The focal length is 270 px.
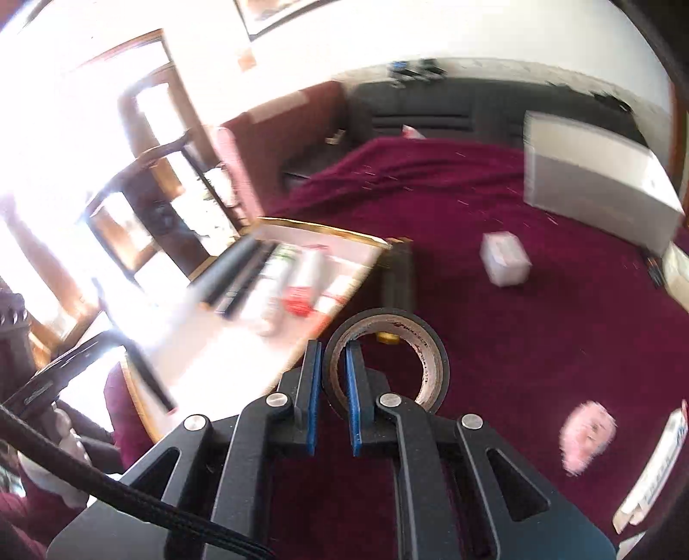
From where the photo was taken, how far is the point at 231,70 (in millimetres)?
1848

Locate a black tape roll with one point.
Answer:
[424, 344]

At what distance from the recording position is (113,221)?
2.11m

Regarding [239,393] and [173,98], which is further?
[173,98]

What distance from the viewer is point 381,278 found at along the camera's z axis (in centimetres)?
30.9

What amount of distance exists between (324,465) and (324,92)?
1.86m

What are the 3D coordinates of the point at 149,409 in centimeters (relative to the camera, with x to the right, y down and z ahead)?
(-22.6, 15.8, 24.7)

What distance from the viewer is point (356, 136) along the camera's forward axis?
148.7 centimetres

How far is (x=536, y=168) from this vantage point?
26.0cm

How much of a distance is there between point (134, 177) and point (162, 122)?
271.0 centimetres

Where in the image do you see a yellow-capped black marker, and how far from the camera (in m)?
[396, 280], 0.283 m

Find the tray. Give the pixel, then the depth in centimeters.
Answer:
[301,226], 37.3 centimeters

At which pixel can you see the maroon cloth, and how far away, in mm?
[516, 344], 200 mm

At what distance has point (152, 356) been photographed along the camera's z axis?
32.1 centimetres

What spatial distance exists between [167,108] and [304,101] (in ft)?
7.16

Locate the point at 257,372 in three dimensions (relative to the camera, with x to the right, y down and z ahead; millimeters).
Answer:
(-77, 94, 264)

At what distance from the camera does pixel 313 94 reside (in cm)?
135.4

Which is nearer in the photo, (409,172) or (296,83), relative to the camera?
(409,172)

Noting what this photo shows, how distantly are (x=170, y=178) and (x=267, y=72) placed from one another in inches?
66.95

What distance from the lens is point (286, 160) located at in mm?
1400

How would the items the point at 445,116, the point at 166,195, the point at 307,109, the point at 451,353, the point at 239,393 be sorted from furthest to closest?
the point at 307,109 → the point at 445,116 → the point at 166,195 → the point at 239,393 → the point at 451,353
